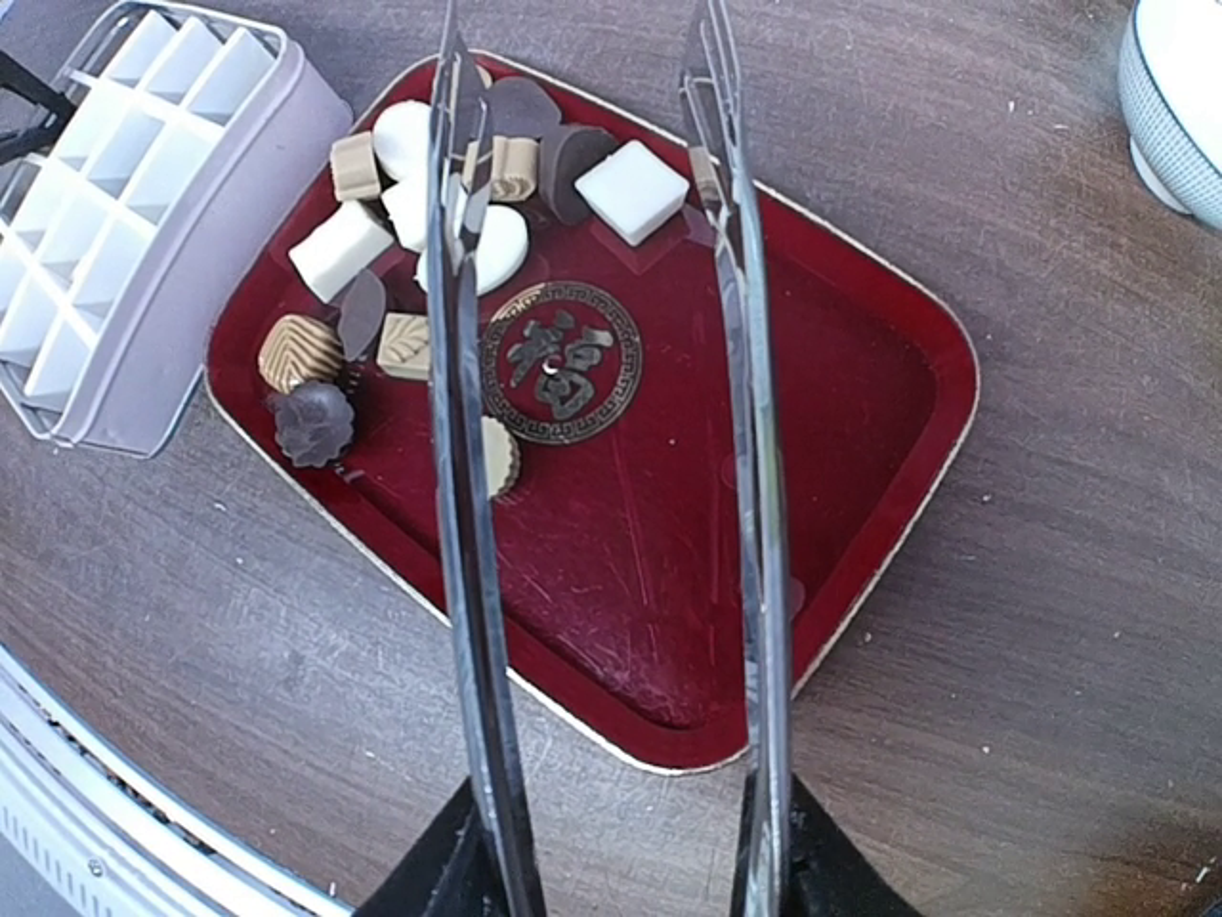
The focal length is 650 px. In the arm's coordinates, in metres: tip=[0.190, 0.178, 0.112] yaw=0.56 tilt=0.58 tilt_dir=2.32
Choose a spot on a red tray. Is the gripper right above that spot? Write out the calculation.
Red tray: pixel (617, 524)
Spot straight below the gripper: (671, 679)
Gap right in the image: about -0.016 m
Gap up in the image: about 0.050 m
Image right, in the arm's axes = (cos(yaw), sin(yaw)) = (cos(0.56), sin(0.56)) = (0.847, 0.531)
Image up, in the arm's axes = (-sin(yaw), cos(yaw)) = (-0.531, 0.847)
Move = gap right * image right + gap up * image up = -0.016 * (0.847, 0.531) + 0.050 * (-0.531, 0.847) = (-0.040, 0.034) m
New position = tip + move = (0.190, 0.178) + (-0.040, 0.034) = (0.150, 0.212) m
Length of the move = sqrt((-0.040)^2 + 0.034^2) = 0.052 m
Lined up (within 0.02 m)? 0.052 >= 0.02, so no
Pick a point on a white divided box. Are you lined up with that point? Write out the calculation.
White divided box: pixel (205, 123)
Spot straight below the gripper: (671, 679)
Gap right in the image: about -0.166 m
Gap up in the image: about 0.198 m
Image right, in the arm's axes = (cos(yaw), sin(yaw)) = (cos(0.56), sin(0.56)) = (0.847, 0.531)
Image up, in the arm's axes = (-sin(yaw), cos(yaw)) = (-0.531, 0.847)
Move = gap right * image right + gap up * image up = -0.166 * (0.847, 0.531) + 0.198 * (-0.531, 0.847) = (-0.246, 0.080) m
New position = tip + move = (0.190, 0.178) + (-0.246, 0.080) = (-0.056, 0.258) m
Length of the move = sqrt((-0.246)^2 + 0.080^2) = 0.259 m
Lined up (within 0.02 m)? 0.259 >= 0.02, so no
